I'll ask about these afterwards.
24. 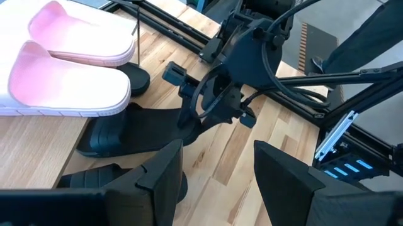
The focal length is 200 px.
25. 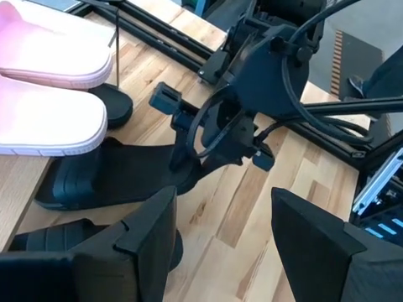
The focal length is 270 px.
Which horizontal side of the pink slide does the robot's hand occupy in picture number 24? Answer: right
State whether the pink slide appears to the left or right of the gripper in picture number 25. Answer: left
